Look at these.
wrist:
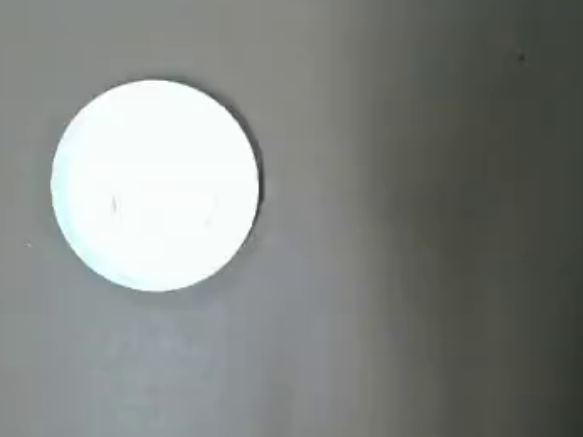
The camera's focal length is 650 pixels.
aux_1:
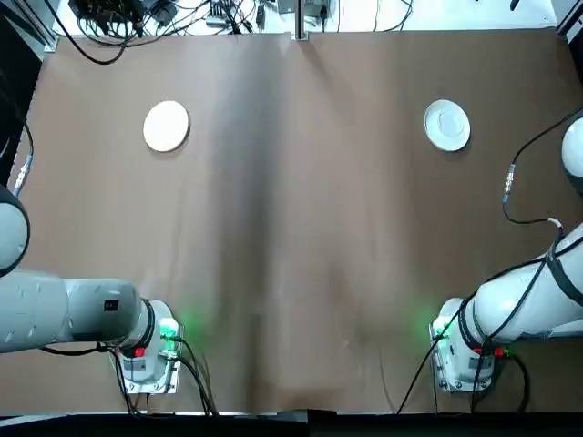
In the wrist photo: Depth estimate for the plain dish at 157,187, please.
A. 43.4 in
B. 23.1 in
B.
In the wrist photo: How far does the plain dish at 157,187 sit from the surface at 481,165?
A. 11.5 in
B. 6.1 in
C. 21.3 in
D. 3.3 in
A.
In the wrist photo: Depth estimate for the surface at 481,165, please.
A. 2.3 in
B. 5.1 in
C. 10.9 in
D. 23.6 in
D.
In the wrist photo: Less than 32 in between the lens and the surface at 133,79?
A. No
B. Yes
B.
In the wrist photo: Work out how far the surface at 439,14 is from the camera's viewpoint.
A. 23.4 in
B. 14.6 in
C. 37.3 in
A.
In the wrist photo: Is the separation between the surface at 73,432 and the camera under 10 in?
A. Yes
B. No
B.
